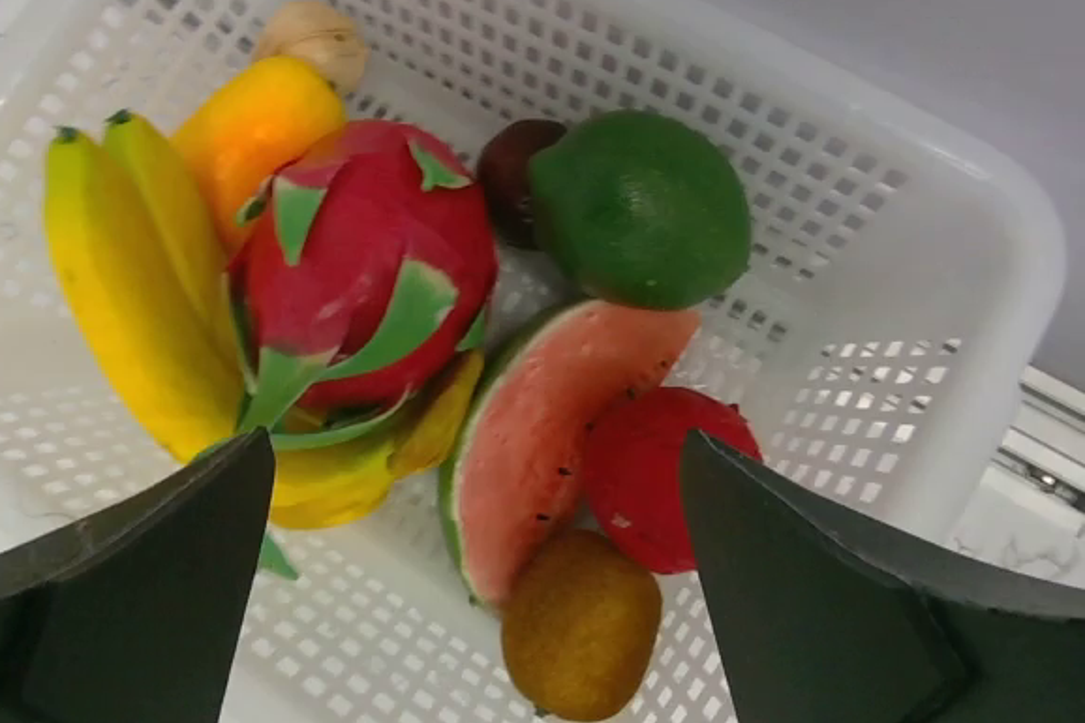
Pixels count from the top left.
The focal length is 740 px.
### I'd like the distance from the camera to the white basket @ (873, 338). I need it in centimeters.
The depth is 26.7 centimeters.

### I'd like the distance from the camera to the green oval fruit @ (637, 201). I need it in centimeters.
The depth is 23.9 centimeters.

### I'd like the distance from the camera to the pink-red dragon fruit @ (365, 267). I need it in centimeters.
The depth is 23.3 centimeters.

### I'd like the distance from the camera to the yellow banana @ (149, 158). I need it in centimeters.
The depth is 25.3 centimeters.

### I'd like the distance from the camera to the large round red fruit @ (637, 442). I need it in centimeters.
The depth is 25.2 centimeters.

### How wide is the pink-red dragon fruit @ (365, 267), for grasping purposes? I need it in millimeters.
That'd be about 92 millimeters.

